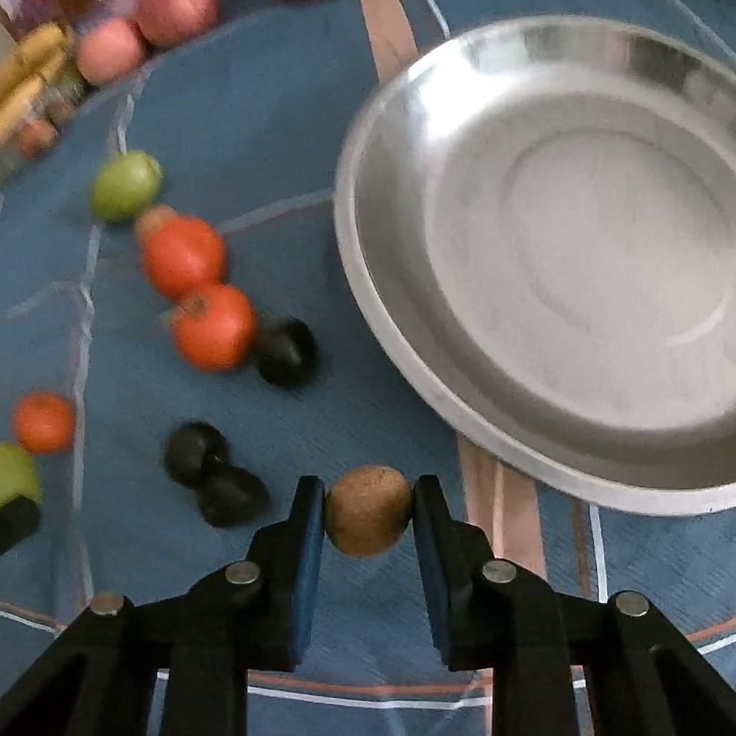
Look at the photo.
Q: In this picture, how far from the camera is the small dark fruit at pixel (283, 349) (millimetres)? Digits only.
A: 158
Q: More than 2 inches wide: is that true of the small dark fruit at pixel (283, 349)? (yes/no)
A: No.
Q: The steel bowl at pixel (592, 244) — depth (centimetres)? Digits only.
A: 16
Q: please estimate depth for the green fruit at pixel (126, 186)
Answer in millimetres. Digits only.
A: 207
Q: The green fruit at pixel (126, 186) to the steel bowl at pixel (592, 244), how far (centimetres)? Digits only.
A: 24
